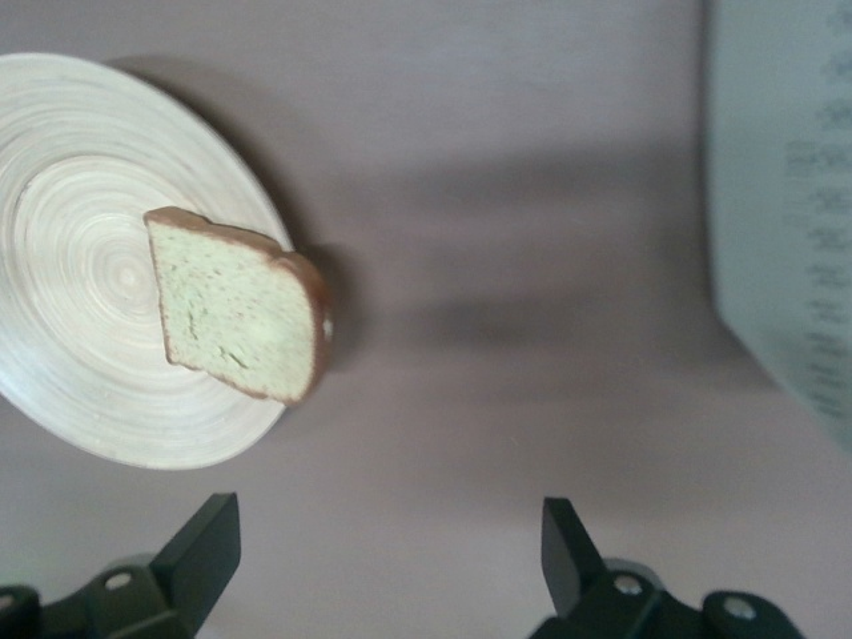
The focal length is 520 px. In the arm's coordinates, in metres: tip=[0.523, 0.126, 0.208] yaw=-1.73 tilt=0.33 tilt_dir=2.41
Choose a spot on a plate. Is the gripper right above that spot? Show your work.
Plate: pixel (99, 149)
Where the gripper would land: (466, 292)
Error right in the image ≈ -0.247 m
Error up in the image ≈ 0.096 m
Image right, in the arm's axes = (cos(yaw), sin(yaw)) = (cos(-1.73), sin(-1.73)) = (-0.159, -0.987)
Image up, in the arm's axes = (-sin(yaw), cos(yaw)) = (0.987, -0.159)
Move = error right * image right + error up * image up = -0.247 * (-0.159, -0.987) + 0.096 * (0.987, -0.159) = (0.134, 0.229) m
Target = tip + move = (0.523, 0.126) + (0.134, 0.229) = (0.657, 0.355) m
Distance to move = sqrt(0.134^2 + 0.229^2) = 0.265 m
Lined up (within 0.02 m)? 0.265 >= 0.02, so no
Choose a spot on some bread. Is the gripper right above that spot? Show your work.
Bread: pixel (244, 302)
Where the gripper would land: (466, 292)
Error right in the image ≈ -0.136 m
Error up in the image ≈ 0.006 m
Image right, in the arm's axes = (cos(yaw), sin(yaw)) = (cos(-1.73), sin(-1.73)) = (-0.159, -0.987)
Image up, in the arm's axes = (-sin(yaw), cos(yaw)) = (0.987, -0.159)
Move = error right * image right + error up * image up = -0.136 * (-0.159, -0.987) + 0.006 * (0.987, -0.159) = (0.028, 0.133) m
Target = tip + move = (0.523, 0.126) + (0.028, 0.133) = (0.551, 0.259) m
Distance to move = sqrt(0.028^2 + 0.133^2) = 0.136 m
Lined up (within 0.02 m)? 0.136 >= 0.02, so no
